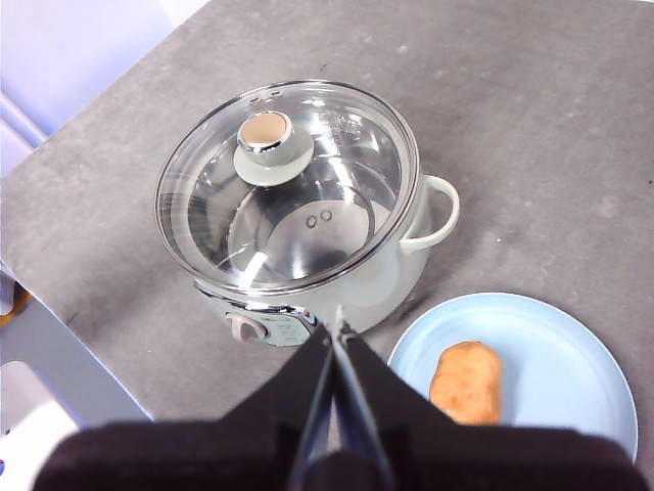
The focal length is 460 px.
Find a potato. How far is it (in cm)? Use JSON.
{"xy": [467, 382], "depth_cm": 36.7}
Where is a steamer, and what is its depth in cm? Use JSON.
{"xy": [308, 297], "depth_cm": 36.7}
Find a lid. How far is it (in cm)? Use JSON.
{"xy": [308, 205], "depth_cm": 53.1}
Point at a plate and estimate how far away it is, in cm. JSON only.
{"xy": [572, 358], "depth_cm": 40.6}
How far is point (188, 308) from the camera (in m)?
0.531
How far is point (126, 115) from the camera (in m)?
0.749
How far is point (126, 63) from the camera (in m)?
1.430
